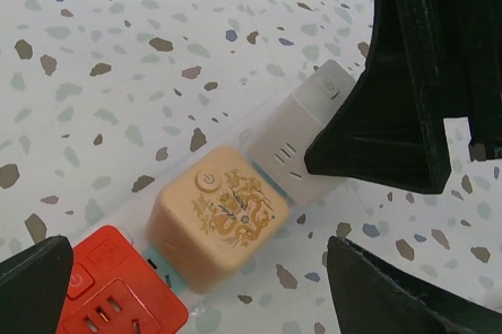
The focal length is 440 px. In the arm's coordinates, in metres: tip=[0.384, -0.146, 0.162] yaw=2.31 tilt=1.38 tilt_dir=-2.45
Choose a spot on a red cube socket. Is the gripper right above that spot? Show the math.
Red cube socket: at (107, 310)
Where the gripper would land: (169, 293)
Gap right in the image ≈ -0.026 m
Gap up in the image ≈ -0.009 m
Image right, in the arm's axes = (cos(yaw), sin(yaw)) = (cos(2.31), sin(2.31)) = (-0.674, 0.739)
Image up, in the arm's axes = (-sin(yaw), cos(yaw)) = (-0.739, -0.674)
Move = gap right · image right + gap up · image up = -0.026 · (-0.674, 0.739) + (-0.009) · (-0.739, -0.674) = (0.024, -0.013) m
Target = tip + move = (0.384, -0.146) + (0.024, -0.013) = (0.408, -0.159) m
Distance to move = √(0.024² + (-0.013)²) = 0.027 m
Lined up (within 0.02 m)? 0.027 ≥ 0.02, so no
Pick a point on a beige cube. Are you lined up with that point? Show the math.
Beige cube: at (218, 217)
Where the gripper would land: (169, 293)
Gap right in the image ≈ 0.023 m
Gap up in the image ≈ 0.041 m
Image right, in the arm's axes = (cos(yaw), sin(yaw)) = (cos(2.31), sin(2.31)) = (-0.674, 0.739)
Image up, in the arm's axes = (-sin(yaw), cos(yaw)) = (-0.739, -0.674)
Move = gap right · image right + gap up · image up = 0.023 · (-0.674, 0.739) + 0.041 · (-0.739, -0.674) = (-0.046, -0.011) m
Target = tip + move = (0.384, -0.146) + (-0.046, -0.011) = (0.338, -0.157) m
Distance to move = √((-0.046)² + (-0.011)²) = 0.047 m
Lined up (within 0.02 m)? 0.047 ≥ 0.02, so no
